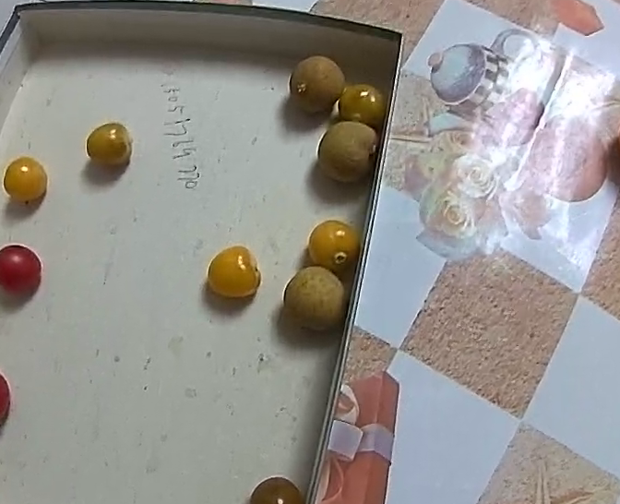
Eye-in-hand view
How far away does the point at (292,449) sit from the point where this was shot?
A: 11.1 cm B: 5.4 cm C: 23.0 cm
=> C
How far away does the bench @ (486,393) sit from the point where this was shot?
A: 45.2 cm B: 86.7 cm C: 23.5 cm D: 166.3 cm
=> C
How far away does the point at (186,240) sit from the point where this was shot?
A: 25.6 cm B: 17.0 cm
=> A
How far away does the point at (170,358) sit from the point where this was shot?
A: 24.1 cm B: 41.3 cm
=> A
